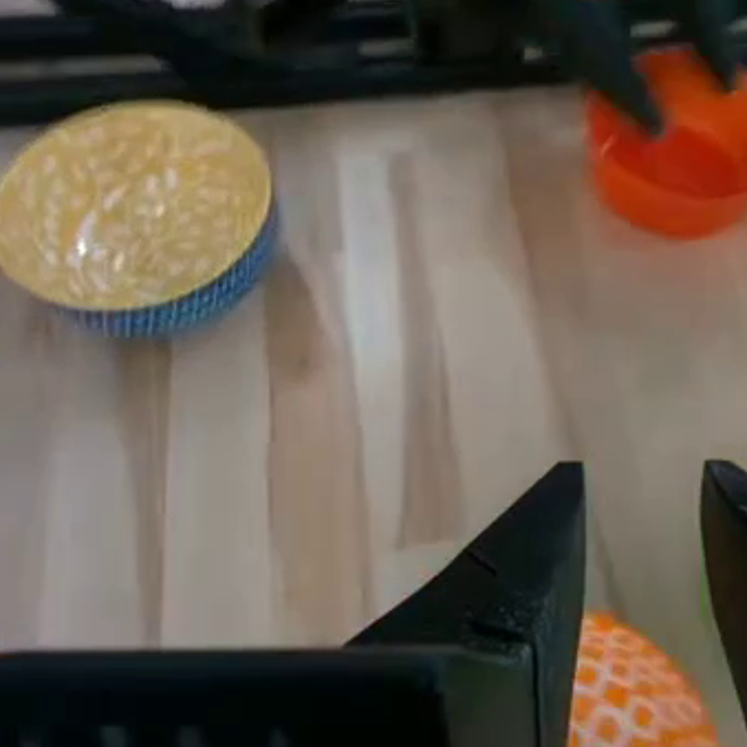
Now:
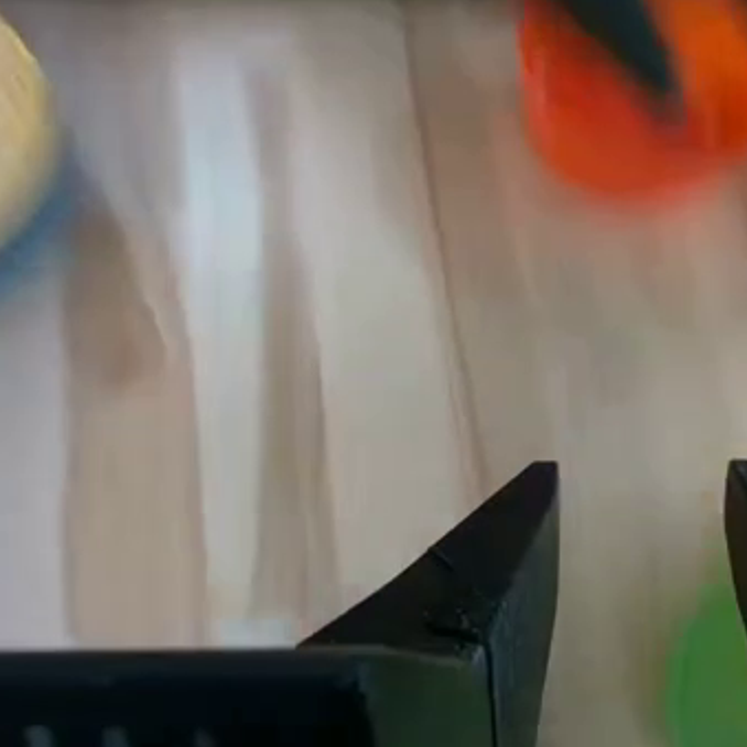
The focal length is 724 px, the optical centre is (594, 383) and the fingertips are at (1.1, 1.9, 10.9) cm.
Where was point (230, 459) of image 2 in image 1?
[381, 431]
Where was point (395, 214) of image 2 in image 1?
[498, 254]
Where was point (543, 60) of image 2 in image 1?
[606, 133]
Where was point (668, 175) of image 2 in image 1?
[705, 215]
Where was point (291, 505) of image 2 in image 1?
[428, 457]
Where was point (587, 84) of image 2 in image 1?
[637, 154]
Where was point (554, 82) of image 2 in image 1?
[614, 153]
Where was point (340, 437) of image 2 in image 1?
[462, 415]
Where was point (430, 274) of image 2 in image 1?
[525, 297]
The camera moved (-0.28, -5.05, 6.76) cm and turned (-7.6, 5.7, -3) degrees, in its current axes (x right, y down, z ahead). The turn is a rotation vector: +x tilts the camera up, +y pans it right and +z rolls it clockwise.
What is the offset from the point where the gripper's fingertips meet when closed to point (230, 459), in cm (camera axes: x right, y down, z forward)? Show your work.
Same point in image 1: (381, 431)
Lens distortion: small
With the camera's turn undone = (381, 431) rotated by (7.6, -5.7, 3) degrees = (300, 321)
Disparity in y = 321 − 459 = -138 px
Pixels from centre = 321 − 383 = -62 px
Depth = (focal length × move down − pixels from centre × move ahead) / disparity = (724 × (-5.05) − (-62) × 6.76) / (-138) = (-3656.2 − (-419.12)) / (-138) = -3237.08 / (-138) = 23.5 cm
Right of the camera = (x − centre x) × depth / focal length = (230 − 594) × 23.5 / 724 = -11.8 cm
Down from the camera = (y − centre y) × depth / focal length = (459 − 383) × 23.5 / 724 = 2.5 cm
From the fingertips = (right, down, depth) − fingertips = (-11.8, 2.5, 23.5) − (1.1, 1.9, 10.9) = (-12.9, 0.6, 12.6) cm
Between the fingers? no
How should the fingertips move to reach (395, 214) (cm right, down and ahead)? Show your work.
Same point in image 1: (498, 254)
Lens distortion: small
With the camera's turn undone = (498, 254) rotated by (7.6, -5.7, 3) degrees = (429, 141)
Disparity in y = 141 − 214 = -73 px
Pixels from centre = 141 − 383 = -242 px
Depth = (focal length × move down − pixels from centre × move ahead) / disparity = (724 × (-5.05) − (-242) × 6.76) / (-73) = (-3656.2 − (-1635.92)) / (-73) = -2020.28 / (-73) = 27.7 cm
Right of the camera = (x − centre x) × depth / focal length = (395 − 594) × 27.7 / 724 = -7.6 cm
Down from the camera = (y − centre y) × depth / focal length = (214 − 383) × 27.7 / 724 = -6.5 cm
From the fingertips = (right, down, depth) − fingertips = (-7.6, -6.5, 27.7) − (1.1, 1.9, 10.9) = (-8.7, -8.4, 16.8) cm
Between the fingers? no
